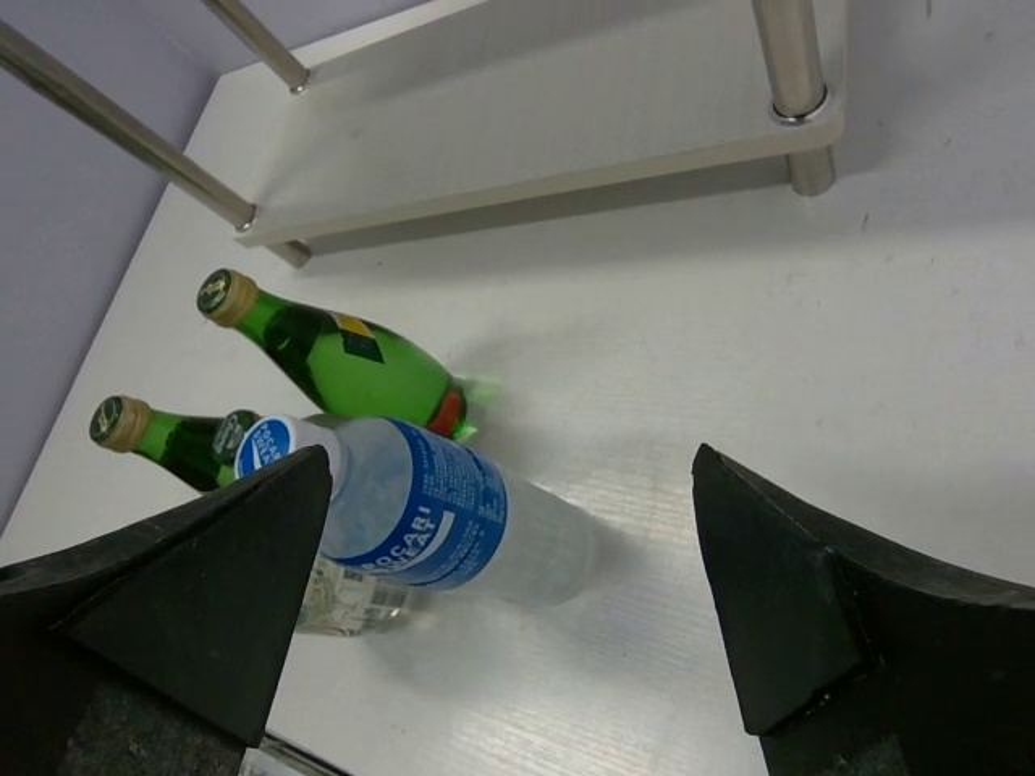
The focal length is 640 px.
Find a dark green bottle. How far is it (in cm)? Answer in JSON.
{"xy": [358, 371], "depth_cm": 35.8}
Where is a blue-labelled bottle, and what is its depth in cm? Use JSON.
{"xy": [426, 513], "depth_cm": 24.0}
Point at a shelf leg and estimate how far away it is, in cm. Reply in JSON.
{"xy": [785, 23], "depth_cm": 28.4}
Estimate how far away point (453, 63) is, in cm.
50.0
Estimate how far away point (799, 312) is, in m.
0.357
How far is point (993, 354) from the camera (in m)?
0.303
